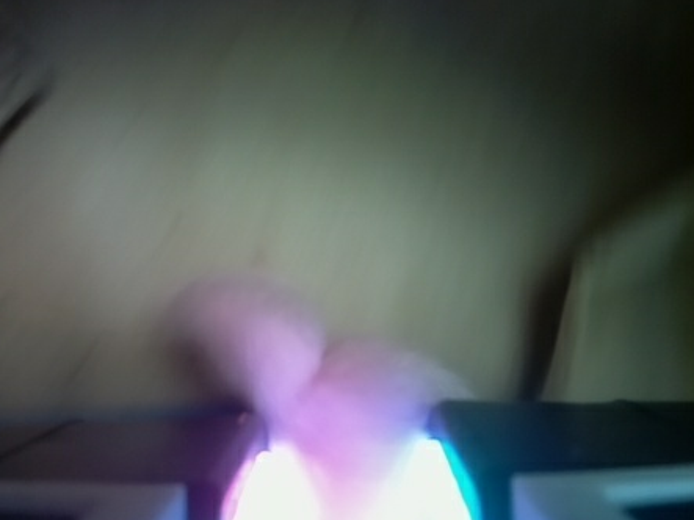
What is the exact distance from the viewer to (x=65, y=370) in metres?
0.084

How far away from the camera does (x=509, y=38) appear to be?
0.110m

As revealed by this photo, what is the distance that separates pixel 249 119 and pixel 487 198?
0.050 meters

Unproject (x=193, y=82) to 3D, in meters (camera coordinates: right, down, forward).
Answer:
(-0.029, -0.034, 0.098)

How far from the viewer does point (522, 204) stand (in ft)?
0.350

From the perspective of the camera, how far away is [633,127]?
11.3 centimetres

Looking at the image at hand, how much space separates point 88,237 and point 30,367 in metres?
0.024

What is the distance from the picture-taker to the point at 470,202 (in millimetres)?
105

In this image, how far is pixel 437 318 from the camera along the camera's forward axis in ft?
0.322

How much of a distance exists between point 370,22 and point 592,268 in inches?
2.69

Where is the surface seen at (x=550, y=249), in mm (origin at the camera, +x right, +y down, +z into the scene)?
(41, -2, 106)

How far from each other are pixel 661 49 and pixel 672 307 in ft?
0.186

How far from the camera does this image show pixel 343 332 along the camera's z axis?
0.308 ft

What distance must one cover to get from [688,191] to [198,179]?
0.348 ft

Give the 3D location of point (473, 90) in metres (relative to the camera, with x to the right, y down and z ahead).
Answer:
(0.027, -0.036, 0.109)

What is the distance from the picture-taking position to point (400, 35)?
107mm

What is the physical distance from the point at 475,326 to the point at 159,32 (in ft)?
0.274

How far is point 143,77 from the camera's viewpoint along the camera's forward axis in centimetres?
9.6
